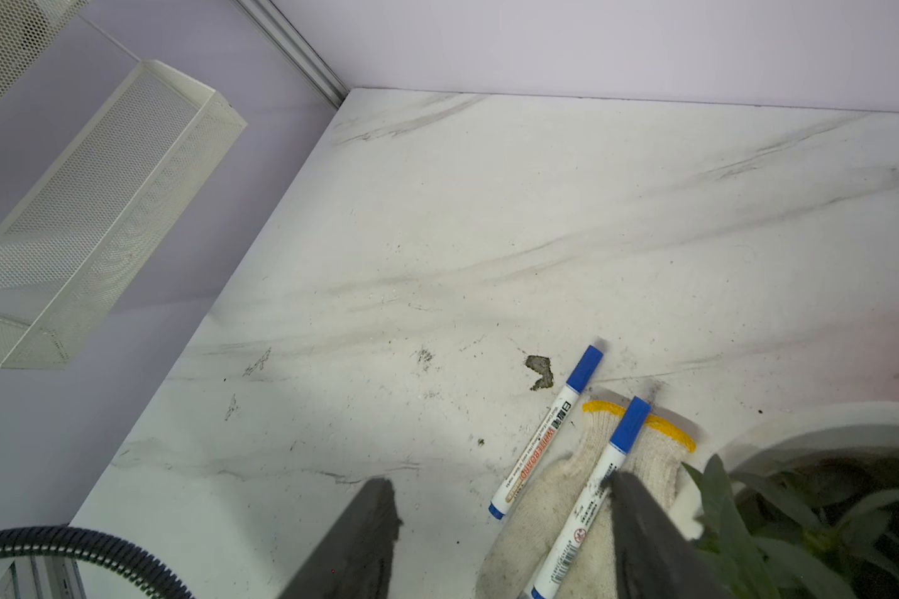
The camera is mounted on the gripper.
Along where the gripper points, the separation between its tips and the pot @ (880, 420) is four centimetres.
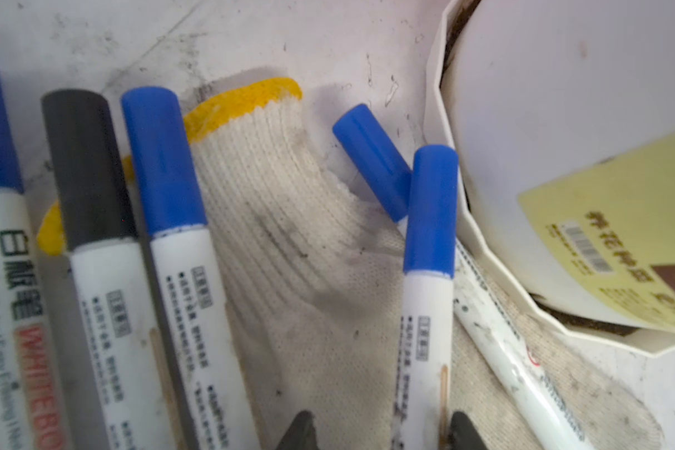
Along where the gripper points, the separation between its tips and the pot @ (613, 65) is one centimetre.
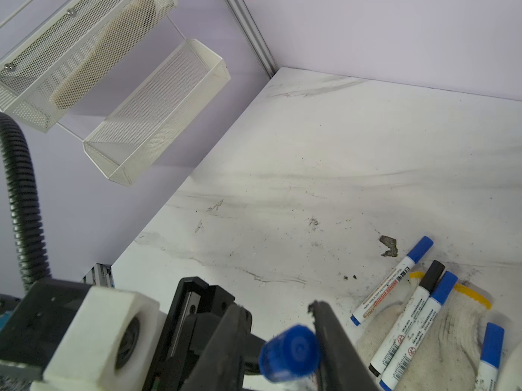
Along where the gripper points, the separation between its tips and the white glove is nine centimetres.
